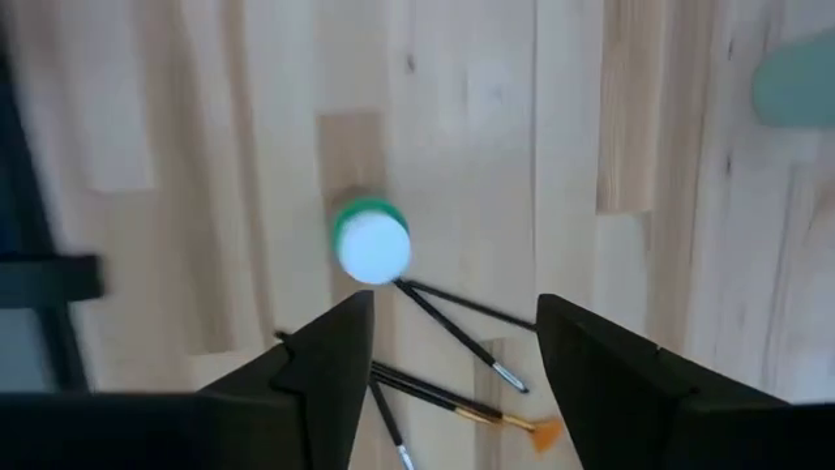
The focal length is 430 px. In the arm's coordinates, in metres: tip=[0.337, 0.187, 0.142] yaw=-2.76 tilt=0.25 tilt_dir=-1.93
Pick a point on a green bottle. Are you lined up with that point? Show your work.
Green bottle: at (372, 244)
Going straight down, the gripper lands at: (392, 224)
Offset right in the image ≈ -0.019 m
Offset up in the image ≈ 0.007 m (as if seen from straight overhead; perspective puts the point's pixel below the landing spot)
Image right, in the arm's axes = (cos(yaw), sin(yaw)) = (cos(-2.76), sin(-2.76)) = (-0.928, -0.372)
Image up, in the arm's axes = (-sin(yaw), cos(yaw)) = (0.372, -0.928)
Move = offset right * image right + offset up * image up = -0.019 * (-0.928, -0.372) + 0.007 * (0.372, -0.928) = (0.020, 0.001) m
Target = tip + move = (0.337, 0.187) + (0.020, 0.001) = (0.357, 0.188) m
Length of the move = sqrt(0.020^2 + 0.001^2) = 0.02002 m
Lined up (within 0.02 m)? 0.02002 >= 0.02, so no
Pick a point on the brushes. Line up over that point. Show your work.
Brushes: at (455, 332)
Going straight down, the gripper lands at: (392, 224)
Offset right in the image ≈ 0.042 m
Offset up in the image ≈ -0.072 m
Image right, in the arm's axes = (cos(yaw), sin(yaw)) = (cos(-2.76), sin(-2.76)) = (-0.928, -0.372)
Image up, in the arm's axes = (-sin(yaw), cos(yaw)) = (0.372, -0.928)
Move = offset right * image right + offset up * image up = 0.042 * (-0.928, -0.372) + (-0.072) * (0.372, -0.928) = (-0.066, 0.051) m
Target = tip + move = (0.337, 0.187) + (-0.066, 0.051) = (0.271, 0.238) m
Length of the move = sqrt((-0.066)^2 + 0.051^2) = 0.083 m
Lined up already (within 0.02 m)? 0.083 >= 0.02, so no
